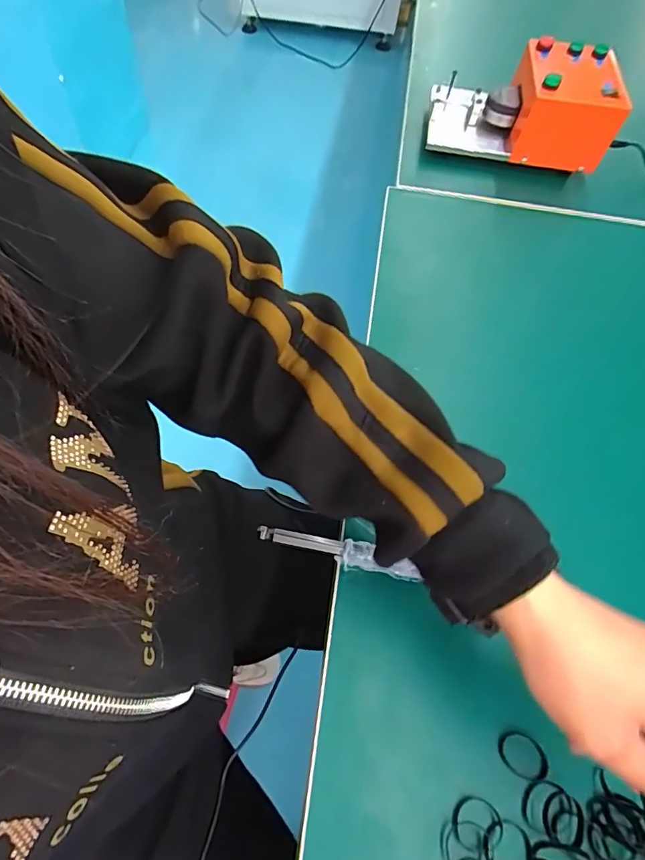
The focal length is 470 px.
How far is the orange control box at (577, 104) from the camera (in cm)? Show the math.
Opposite edges: (569, 43), (570, 173)
True span ≈ 16.8 cm
Span in pixels = √((570 - 569)² + (173 - 43)²) = 130 px
Depth = focal length · true span / span in pixels = 470 · 16.8 / 130 = 60.7 cm
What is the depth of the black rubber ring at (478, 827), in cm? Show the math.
Opposite edges: (474, 795), (474, 859)
True span ≈ 3.8 cm
Span in pixels = 859 - 795 = 64 px
Depth = focal length · true span / span in pixels = 470 · 3.8 / 64 = 27.9 cm
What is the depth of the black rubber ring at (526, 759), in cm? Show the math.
Opposite edges: (501, 733), (546, 779)
True span ≈ 4.0 cm
Span in pixels = √((546 - 501)² + (779 - 733)²) = 64 px
Depth = focal length · true span / span in pixels = 470 · 4.0 / 64 = 29.4 cm
